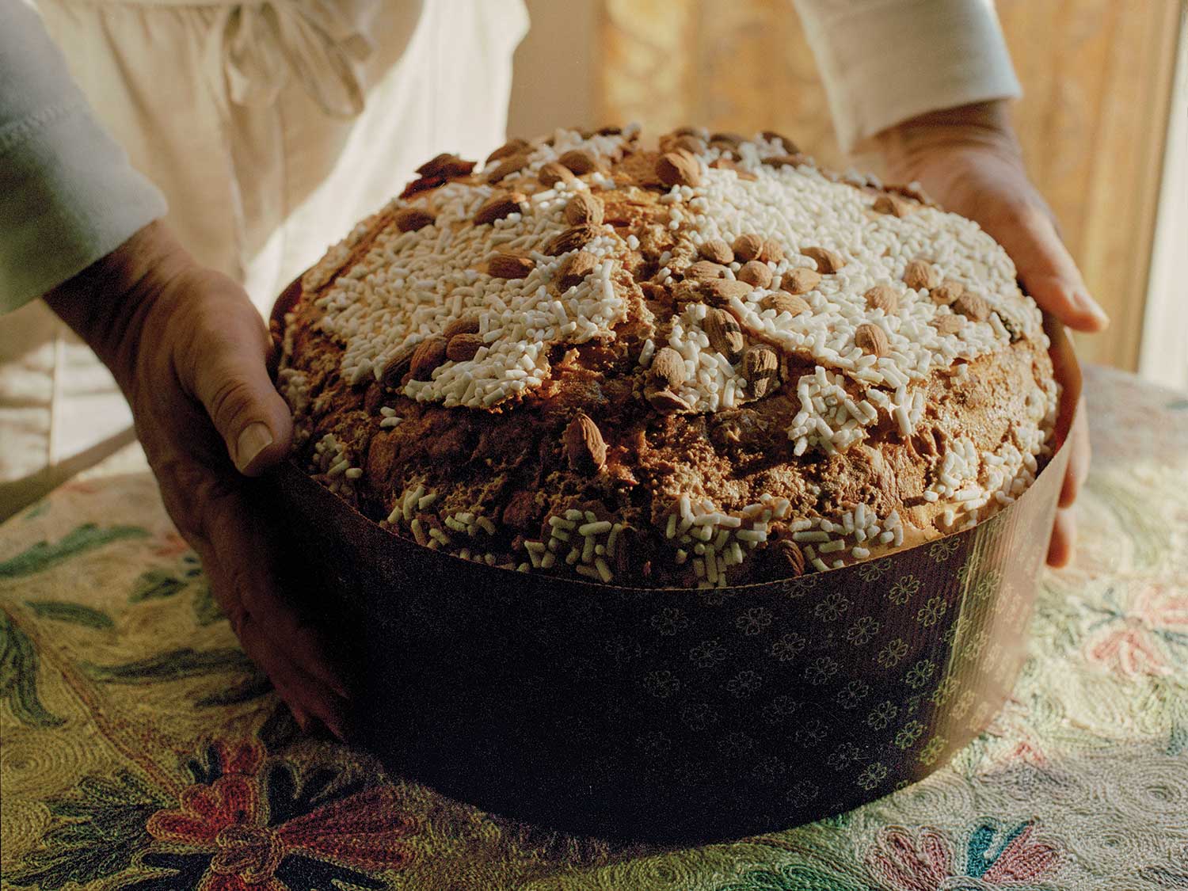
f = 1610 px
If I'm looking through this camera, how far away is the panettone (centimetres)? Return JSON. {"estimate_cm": 51.5}
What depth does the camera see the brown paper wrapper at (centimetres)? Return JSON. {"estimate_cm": 48.8}
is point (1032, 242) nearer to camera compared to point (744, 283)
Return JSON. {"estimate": false}
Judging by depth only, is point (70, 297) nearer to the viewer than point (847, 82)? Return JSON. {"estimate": true}
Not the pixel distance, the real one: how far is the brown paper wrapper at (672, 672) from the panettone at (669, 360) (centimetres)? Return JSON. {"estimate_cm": 10.0}
